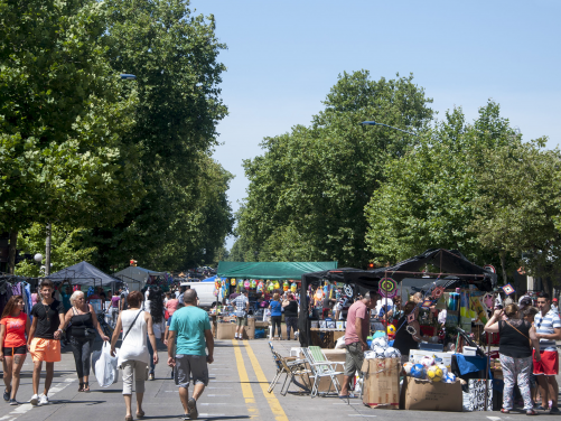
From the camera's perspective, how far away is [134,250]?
127 feet

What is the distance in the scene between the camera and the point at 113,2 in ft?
119

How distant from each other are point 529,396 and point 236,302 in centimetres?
1772

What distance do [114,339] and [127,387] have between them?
76 cm

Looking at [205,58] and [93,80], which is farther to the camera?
[205,58]

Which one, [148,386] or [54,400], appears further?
[148,386]

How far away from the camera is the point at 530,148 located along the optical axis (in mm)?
33681

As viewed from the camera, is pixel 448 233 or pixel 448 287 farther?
pixel 448 233

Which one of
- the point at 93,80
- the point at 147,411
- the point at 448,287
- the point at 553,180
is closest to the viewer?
the point at 147,411

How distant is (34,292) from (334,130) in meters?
34.1

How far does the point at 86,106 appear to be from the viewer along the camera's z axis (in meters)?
21.9

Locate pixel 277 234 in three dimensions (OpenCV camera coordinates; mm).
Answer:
(-323, 2274, 68527)

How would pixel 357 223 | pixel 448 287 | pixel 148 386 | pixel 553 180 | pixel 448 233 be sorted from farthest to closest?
pixel 357 223 → pixel 448 233 → pixel 553 180 → pixel 448 287 → pixel 148 386

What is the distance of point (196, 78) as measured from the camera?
3495 cm

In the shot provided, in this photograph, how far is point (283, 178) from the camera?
5960 cm

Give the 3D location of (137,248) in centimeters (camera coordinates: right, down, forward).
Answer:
(-764, 200, 3842)

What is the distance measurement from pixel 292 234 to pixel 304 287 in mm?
41631

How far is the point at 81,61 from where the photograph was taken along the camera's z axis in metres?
21.8

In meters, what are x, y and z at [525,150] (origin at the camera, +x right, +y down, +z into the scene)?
(11.16, -2.73, 33.42)

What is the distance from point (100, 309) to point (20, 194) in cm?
669

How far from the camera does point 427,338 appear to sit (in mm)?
14173

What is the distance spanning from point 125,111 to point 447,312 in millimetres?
16854

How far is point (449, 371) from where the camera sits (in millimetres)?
11729
